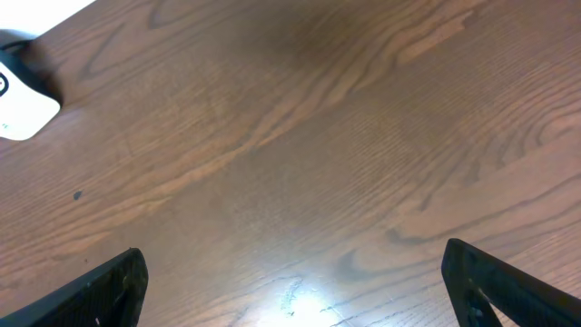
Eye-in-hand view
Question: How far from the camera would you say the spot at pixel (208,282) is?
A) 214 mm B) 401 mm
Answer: B

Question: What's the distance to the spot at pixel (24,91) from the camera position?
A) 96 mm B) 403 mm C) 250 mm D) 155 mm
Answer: B

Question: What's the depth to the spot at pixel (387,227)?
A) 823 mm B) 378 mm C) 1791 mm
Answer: B

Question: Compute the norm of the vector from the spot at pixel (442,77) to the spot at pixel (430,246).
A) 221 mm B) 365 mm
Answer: A

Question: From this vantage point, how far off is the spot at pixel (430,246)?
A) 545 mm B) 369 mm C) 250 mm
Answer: B

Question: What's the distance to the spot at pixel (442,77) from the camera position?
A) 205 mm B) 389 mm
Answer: B

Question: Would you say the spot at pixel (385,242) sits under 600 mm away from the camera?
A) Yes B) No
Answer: A

